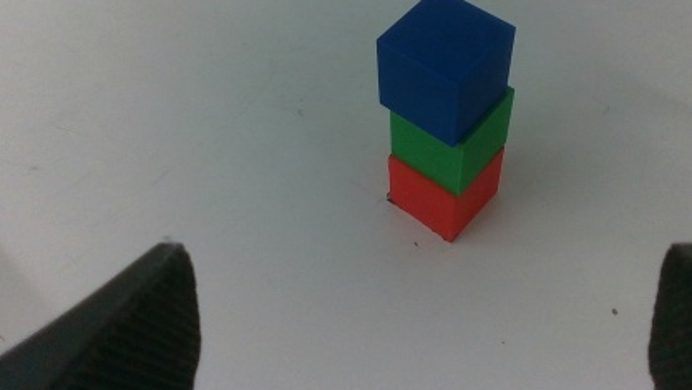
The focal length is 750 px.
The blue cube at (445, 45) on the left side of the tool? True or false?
False.
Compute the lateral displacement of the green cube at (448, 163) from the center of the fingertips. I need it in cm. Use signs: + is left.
-2.6
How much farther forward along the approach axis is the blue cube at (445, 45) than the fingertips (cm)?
24.7
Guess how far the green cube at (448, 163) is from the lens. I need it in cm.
40.3
